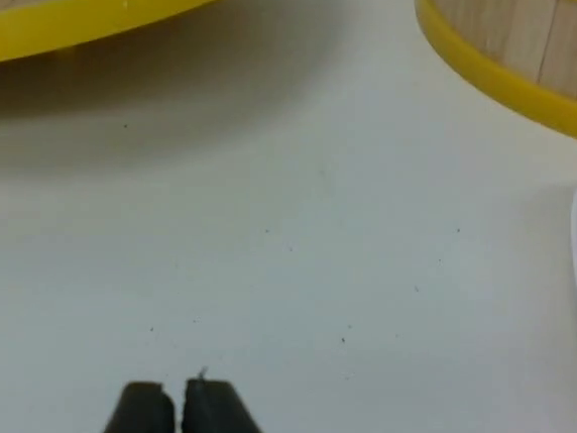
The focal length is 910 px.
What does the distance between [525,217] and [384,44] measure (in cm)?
13.0

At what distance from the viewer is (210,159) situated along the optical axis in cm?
36.9

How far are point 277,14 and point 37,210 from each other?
0.592 feet

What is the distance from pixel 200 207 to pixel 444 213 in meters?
0.090

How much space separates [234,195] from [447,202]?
8.0cm

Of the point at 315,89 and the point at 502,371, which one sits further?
the point at 315,89

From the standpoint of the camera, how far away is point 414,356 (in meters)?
0.294

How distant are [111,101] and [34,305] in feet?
0.415

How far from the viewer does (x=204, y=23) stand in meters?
0.452

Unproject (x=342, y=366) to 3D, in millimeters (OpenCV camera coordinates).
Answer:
(17, 47, 289)

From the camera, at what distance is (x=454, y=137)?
38.8 centimetres

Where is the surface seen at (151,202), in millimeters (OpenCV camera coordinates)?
(-52, -5, 346)

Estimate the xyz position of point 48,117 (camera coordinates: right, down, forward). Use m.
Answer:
(-0.104, -0.043, 0.387)

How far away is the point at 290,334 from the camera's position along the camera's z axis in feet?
0.977

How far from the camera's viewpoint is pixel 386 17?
462 mm

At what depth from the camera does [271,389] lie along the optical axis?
0.280 meters

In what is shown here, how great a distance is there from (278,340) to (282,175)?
3.47 inches

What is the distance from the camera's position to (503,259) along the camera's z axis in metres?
0.331

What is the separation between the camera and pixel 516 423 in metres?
0.277

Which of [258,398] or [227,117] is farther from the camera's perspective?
[227,117]
